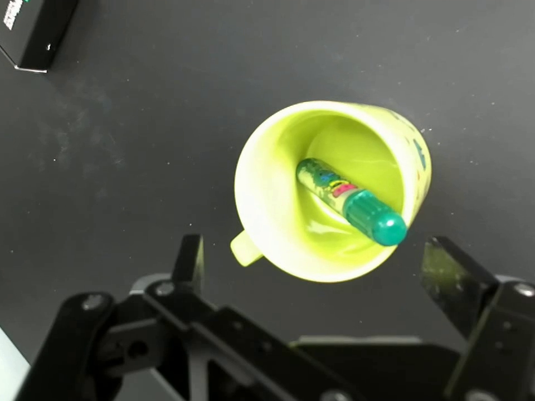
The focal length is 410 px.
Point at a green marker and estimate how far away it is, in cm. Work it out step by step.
Pixel: (348, 201)
Edge pixels: (340, 215), (361, 188)
Apparent size = √((361 - 340)² + (215 - 188)²) = 34 px
Real size ≈ 1.6 cm
Depth = focal length · real size / apparent size = 410 · 1.6 / 34 = 19.3 cm
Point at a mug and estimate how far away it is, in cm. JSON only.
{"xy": [264, 189], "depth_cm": 23.0}
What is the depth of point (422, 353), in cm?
9.3
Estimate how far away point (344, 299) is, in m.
0.304
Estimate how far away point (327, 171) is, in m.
0.235
